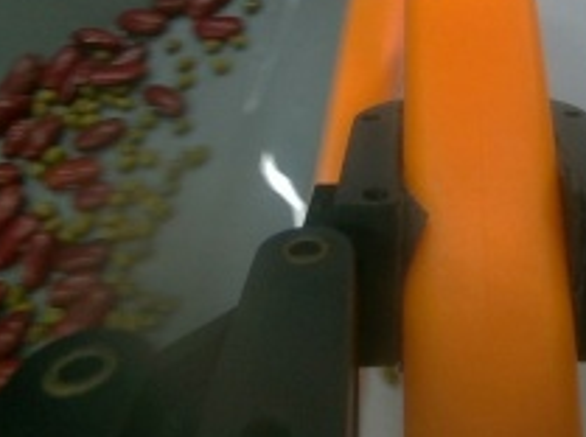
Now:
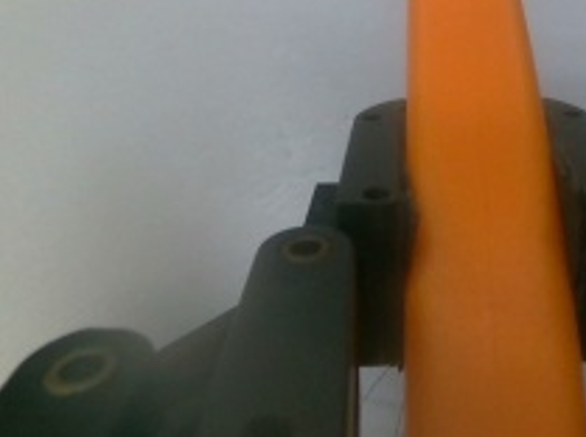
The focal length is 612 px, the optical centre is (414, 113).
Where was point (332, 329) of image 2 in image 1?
on the gripper
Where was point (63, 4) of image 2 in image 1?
out of view
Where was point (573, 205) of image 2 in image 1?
on the gripper
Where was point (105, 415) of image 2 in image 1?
on the gripper
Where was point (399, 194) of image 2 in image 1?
on the gripper
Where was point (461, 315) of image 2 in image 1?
moved
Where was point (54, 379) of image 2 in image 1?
on the gripper
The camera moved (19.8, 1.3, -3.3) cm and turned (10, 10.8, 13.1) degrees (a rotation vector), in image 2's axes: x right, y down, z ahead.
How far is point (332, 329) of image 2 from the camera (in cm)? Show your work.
Match in image 1: it moves with the camera, so can't triangulate
Depth by eye ≈ 5.8 cm
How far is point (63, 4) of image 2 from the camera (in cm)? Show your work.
Match in image 1: out of view, so can't triangulate
Depth by eye ≈ 24.2 cm
